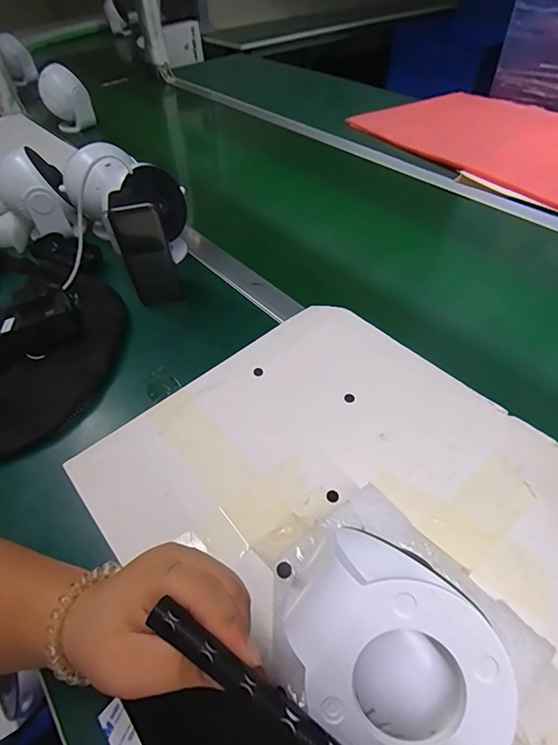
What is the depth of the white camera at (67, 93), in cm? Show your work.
Edges: (46, 66), (86, 129)
True size parallel to the image plane ≈ 17.8 cm
Apparent size = √((86 − 46)² + (129 − 66)²) = 75 px
Focal length ≈ 410 px
Depth = focal length × true size ÷ apparent size = 410 × 17.8 ÷ 75 = 97.3 cm
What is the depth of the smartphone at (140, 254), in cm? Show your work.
Edges: (128, 206), (162, 303)
True size parallel to the image plane ≈ 12.4 cm
Apparent size = √((162 − 128)² + (303 − 206)²) = 103 px
Depth = focal length × true size ÷ apparent size = 410 × 12.4 ÷ 103 = 49.4 cm
